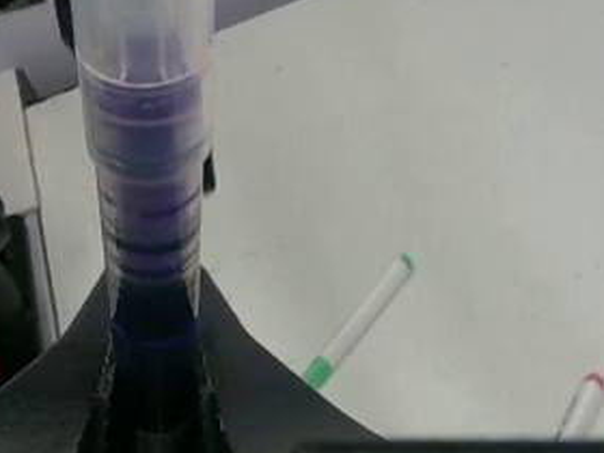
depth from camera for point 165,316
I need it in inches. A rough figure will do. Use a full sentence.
Looking through the camera, point 165,316 is about 4 inches away.
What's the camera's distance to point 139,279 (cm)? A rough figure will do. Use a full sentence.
Measured from the camera, point 139,279 is 9 centimetres away.
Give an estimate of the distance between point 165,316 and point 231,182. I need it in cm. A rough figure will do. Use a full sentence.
The estimated distance from point 231,182 to point 165,316 is 56 centimetres.
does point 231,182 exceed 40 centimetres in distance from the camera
yes
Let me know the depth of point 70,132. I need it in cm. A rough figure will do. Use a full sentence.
The camera is separated from point 70,132 by 73 centimetres.
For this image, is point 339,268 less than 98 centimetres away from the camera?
yes
